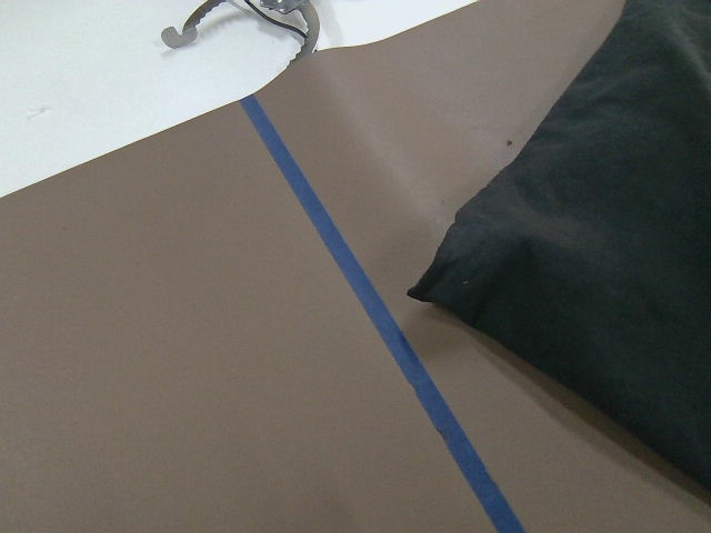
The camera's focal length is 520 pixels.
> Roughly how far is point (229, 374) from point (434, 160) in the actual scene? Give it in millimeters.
166mm
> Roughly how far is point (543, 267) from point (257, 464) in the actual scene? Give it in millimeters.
161mm
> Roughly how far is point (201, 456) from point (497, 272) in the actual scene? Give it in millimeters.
159mm
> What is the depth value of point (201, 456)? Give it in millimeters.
233mm
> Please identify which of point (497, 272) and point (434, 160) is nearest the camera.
point (497, 272)
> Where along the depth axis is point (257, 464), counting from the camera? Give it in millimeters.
230mm
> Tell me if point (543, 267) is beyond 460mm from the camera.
no
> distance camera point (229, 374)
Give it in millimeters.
250mm
